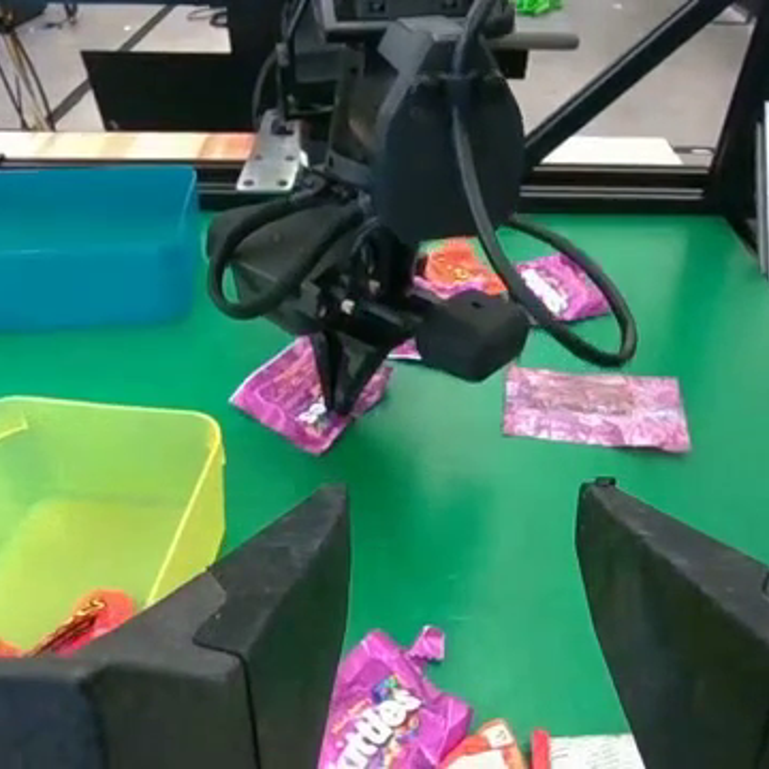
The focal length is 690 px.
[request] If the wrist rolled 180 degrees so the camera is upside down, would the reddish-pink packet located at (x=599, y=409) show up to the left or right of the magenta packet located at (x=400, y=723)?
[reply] left
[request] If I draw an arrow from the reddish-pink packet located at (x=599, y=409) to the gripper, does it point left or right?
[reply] left
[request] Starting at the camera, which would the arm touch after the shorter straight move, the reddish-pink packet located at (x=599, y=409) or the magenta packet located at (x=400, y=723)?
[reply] the magenta packet
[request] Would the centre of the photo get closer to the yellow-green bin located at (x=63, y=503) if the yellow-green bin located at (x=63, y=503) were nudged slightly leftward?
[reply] no
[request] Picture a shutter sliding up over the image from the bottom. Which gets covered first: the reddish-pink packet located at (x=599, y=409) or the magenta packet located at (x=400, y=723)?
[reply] the magenta packet
